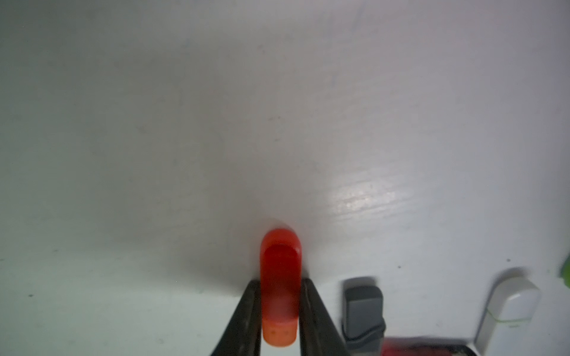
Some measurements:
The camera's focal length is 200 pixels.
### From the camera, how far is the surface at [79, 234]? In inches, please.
3.1

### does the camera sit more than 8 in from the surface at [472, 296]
no

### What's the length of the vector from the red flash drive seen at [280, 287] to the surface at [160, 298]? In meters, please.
0.061

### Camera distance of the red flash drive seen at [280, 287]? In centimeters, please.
8.0

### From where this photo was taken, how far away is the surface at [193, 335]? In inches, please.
4.2

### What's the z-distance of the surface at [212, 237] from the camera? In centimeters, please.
8.1

